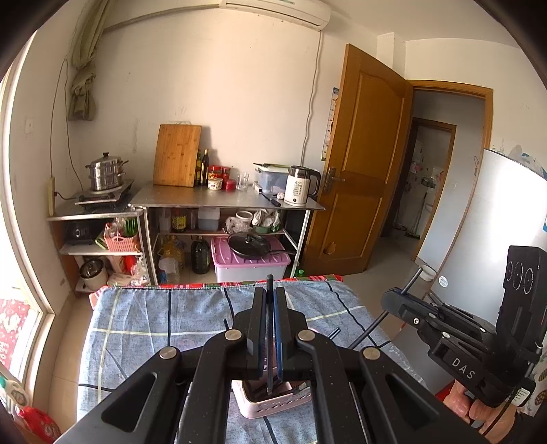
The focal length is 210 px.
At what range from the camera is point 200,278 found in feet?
5.188

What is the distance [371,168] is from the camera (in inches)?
56.71

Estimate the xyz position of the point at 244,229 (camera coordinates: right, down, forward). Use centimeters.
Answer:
(-19.5, -7.2, 153.7)

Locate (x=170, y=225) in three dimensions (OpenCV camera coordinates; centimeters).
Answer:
(-72.6, -9.8, 138.8)

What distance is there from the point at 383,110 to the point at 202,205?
146.6 centimetres

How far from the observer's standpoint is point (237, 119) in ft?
4.321

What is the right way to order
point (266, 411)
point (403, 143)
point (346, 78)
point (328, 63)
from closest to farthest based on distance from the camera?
1. point (266, 411)
2. point (346, 78)
3. point (328, 63)
4. point (403, 143)

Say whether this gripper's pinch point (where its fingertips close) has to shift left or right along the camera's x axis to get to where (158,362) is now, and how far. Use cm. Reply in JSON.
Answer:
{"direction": "left", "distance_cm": 4.1}

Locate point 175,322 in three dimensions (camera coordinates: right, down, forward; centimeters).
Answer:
(-22.9, 19.9, 44.0)

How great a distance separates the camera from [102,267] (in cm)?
111.4

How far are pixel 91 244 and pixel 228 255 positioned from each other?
0.967 metres

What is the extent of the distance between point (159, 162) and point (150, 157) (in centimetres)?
10.9

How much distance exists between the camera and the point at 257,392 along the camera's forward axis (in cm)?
28.1

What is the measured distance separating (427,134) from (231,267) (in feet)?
11.303

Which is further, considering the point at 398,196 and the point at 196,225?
the point at 398,196

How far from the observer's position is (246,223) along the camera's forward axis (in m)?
1.557

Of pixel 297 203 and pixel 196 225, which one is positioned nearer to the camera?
pixel 297 203

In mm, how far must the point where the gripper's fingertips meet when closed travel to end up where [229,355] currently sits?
62

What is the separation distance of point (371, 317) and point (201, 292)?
0.504 metres

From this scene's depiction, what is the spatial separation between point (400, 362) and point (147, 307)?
0.667 m

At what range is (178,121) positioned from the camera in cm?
119.3

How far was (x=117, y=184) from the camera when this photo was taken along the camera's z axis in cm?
100.5

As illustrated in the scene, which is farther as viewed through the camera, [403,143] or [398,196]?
[398,196]

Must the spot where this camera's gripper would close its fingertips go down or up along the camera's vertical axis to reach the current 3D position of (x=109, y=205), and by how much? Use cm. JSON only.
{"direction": "up", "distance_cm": 22.7}

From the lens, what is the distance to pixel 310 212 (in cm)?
148.1

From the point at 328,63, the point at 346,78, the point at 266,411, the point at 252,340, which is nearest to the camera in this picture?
the point at 252,340

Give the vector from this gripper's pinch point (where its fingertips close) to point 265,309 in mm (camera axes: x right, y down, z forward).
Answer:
(-3, 0, -32)
